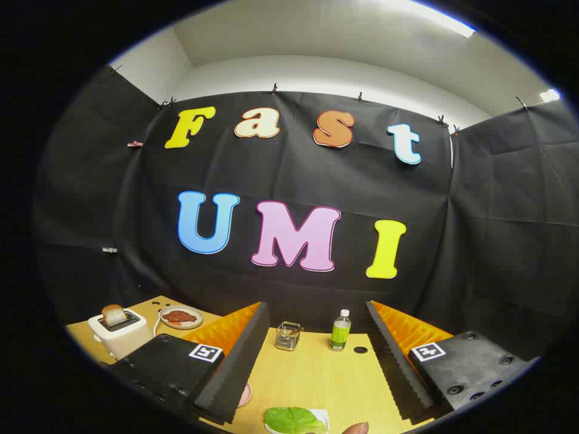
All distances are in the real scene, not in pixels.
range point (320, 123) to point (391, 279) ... 35.8 inches
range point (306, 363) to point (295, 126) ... 44.0 inches
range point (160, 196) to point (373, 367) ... 50.6 inches
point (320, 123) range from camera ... 33.9 inches
